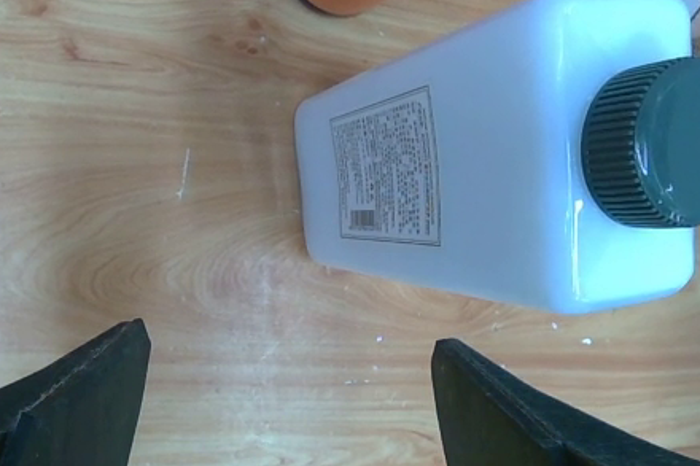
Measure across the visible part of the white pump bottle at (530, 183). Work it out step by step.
Actual size: about 7.0 cm
Endpoints: (512, 7), (543, 309)
Apparent size = sqrt((543 - 512)^2 + (309 - 7)^2) = 304 px
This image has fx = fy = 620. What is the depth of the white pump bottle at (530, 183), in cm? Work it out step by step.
Distance from the camera = focal length * actual size / apparent size = 620 * 7.0 / 304 = 14.3 cm
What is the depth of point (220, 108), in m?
0.27
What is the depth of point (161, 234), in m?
0.27
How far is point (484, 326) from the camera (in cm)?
32.8
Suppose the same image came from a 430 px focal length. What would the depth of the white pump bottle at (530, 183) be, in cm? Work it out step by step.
Distance from the camera = focal length * actual size / apparent size = 430 * 7.0 / 304 = 9.9 cm
